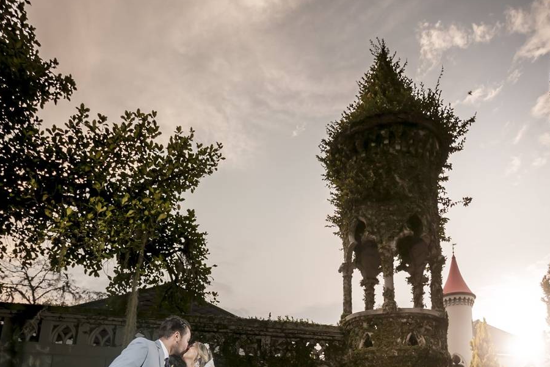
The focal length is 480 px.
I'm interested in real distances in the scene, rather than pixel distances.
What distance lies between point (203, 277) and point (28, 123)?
21.0 feet

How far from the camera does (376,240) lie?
1552 cm

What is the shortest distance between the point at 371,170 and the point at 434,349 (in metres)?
5.98

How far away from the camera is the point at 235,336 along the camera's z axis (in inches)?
547

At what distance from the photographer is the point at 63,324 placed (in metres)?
12.4

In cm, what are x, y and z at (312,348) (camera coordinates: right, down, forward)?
(116, 504, 1465)

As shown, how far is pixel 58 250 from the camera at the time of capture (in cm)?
1236

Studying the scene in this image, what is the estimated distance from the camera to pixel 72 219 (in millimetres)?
11511

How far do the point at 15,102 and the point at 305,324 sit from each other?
407 inches

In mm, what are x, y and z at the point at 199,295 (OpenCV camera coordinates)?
(-2170, 3230, 13888)

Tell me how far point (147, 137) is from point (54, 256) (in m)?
3.92

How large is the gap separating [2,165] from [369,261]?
44.8 ft

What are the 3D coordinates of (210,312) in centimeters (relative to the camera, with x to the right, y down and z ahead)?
(-300, 605, 2247)

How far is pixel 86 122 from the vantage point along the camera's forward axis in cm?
1239

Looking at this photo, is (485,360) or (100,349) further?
(485,360)

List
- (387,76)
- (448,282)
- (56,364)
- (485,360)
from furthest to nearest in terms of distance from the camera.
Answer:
(448,282), (485,360), (387,76), (56,364)

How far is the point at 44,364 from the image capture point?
1181 cm

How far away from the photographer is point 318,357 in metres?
14.7

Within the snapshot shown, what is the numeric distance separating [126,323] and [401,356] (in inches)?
303

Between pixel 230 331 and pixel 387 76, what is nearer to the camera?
pixel 230 331

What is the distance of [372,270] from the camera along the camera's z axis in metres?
19.8

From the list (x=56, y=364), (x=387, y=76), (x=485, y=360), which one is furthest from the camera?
(x=485, y=360)

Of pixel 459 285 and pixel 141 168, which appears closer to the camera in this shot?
pixel 141 168
